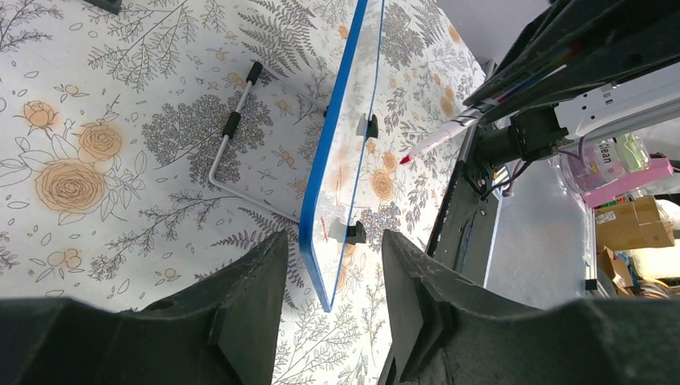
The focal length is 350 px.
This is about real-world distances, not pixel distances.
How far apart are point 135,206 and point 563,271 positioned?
842 millimetres

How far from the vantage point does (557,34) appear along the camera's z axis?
18.3 centimetres

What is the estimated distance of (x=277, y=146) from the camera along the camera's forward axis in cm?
36.8

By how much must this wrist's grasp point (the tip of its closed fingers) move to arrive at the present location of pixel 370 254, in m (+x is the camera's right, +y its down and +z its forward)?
(0.037, 0.051, 0.262)

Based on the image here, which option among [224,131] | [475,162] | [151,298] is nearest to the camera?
[151,298]

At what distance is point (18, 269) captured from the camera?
0.216 m

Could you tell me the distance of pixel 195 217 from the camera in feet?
0.963

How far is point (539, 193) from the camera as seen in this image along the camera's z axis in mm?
795

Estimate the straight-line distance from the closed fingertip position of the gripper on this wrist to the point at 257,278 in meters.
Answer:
0.060

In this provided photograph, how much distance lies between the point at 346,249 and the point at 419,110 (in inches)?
11.55

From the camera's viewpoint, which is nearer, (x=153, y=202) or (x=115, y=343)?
(x=115, y=343)

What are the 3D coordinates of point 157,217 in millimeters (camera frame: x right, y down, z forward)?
(-148, 17, 275)

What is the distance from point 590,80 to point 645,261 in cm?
400.0

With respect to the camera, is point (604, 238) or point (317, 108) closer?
point (317, 108)

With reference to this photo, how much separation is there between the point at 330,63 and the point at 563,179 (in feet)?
2.585

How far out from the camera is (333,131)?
16.2cm

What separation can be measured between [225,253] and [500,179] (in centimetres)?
56.3

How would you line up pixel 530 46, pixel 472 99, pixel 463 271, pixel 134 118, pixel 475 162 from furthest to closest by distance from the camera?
1. pixel 475 162
2. pixel 463 271
3. pixel 134 118
4. pixel 472 99
5. pixel 530 46

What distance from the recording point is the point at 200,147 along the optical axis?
0.313 meters

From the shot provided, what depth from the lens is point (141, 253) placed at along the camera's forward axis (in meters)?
0.261

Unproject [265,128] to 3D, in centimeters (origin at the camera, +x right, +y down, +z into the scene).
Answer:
(-8.1, -7.1, 36.2)

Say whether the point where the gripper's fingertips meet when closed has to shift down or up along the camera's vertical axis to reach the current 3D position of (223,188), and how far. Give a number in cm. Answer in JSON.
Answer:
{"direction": "up", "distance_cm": 2.5}

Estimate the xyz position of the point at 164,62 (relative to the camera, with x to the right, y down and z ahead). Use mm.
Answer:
(-162, -122, 312)

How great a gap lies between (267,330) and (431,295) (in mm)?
56

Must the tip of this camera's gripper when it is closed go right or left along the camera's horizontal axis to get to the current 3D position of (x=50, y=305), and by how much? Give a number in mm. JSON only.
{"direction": "left", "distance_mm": 26}

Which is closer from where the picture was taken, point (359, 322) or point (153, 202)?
point (153, 202)

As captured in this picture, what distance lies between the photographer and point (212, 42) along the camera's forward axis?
0.349 metres
